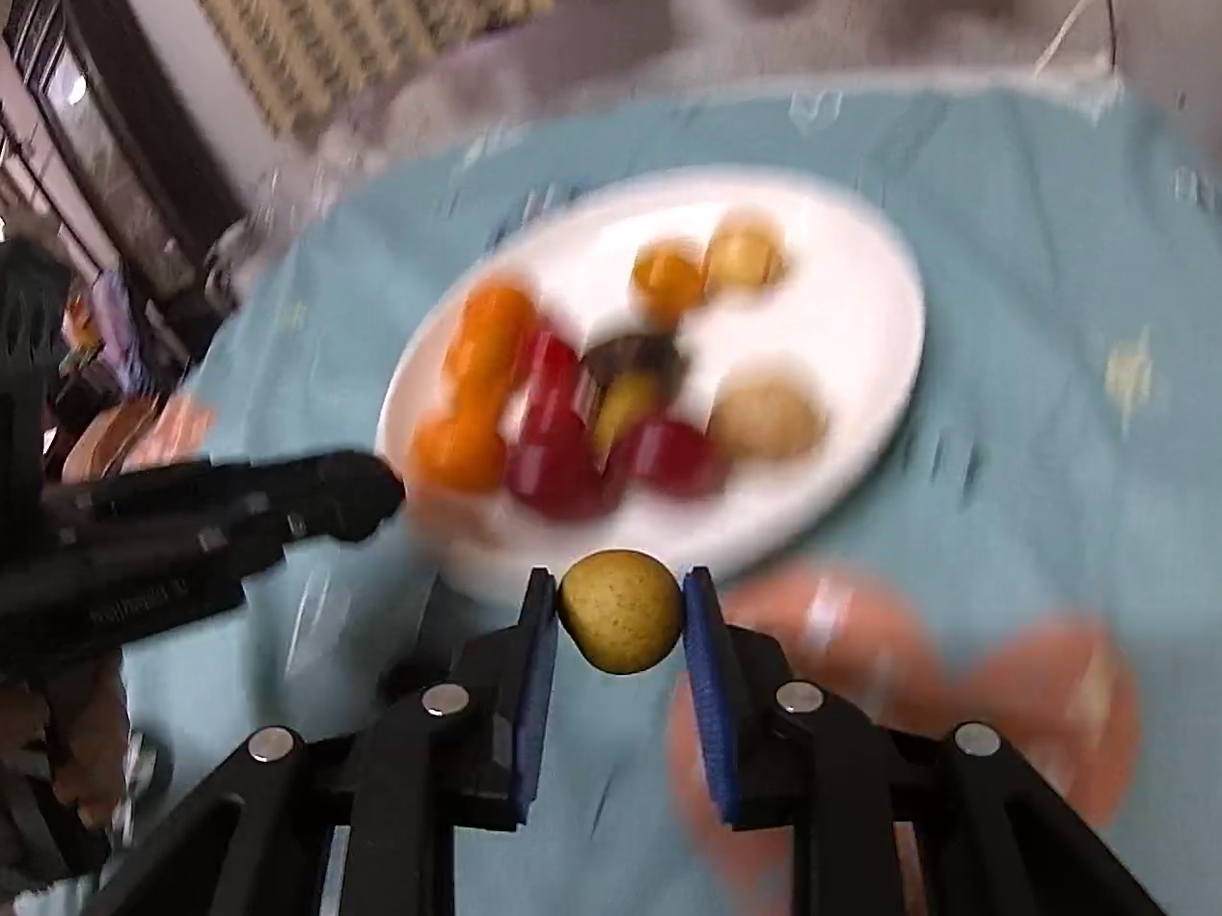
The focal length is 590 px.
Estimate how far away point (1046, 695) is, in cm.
12.8
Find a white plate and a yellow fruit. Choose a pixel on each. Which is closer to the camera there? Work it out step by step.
White plate: pixel (849, 309), depth: about 24.4 cm
Yellow fruit: pixel (618, 601), depth: about 11.7 cm
Depths: 11.7 < 24.4
Closer: yellow fruit
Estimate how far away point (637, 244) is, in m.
0.333
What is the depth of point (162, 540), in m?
0.099
